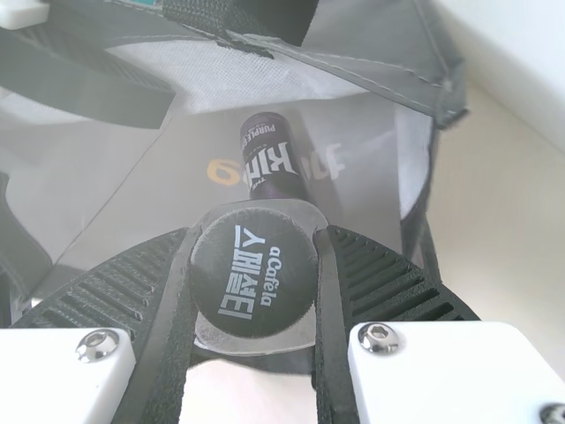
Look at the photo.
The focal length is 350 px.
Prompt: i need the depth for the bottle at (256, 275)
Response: ~9.7 centimeters.

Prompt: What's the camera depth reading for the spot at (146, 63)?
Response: ~16.8 centimeters.

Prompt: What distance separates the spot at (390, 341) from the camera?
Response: ~6.2 centimeters.

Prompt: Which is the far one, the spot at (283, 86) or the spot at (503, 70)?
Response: The spot at (503, 70).

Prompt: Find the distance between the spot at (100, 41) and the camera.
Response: ~16.0 centimeters.

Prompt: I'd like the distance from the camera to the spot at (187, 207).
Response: ~35.0 centimeters.

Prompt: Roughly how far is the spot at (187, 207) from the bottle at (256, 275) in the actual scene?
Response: ~26.8 centimeters.

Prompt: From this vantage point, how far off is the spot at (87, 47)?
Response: ~15.5 centimeters.

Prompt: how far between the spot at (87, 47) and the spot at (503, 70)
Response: ~38.6 centimeters.

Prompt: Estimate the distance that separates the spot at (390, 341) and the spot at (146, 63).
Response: ~16.6 centimeters.

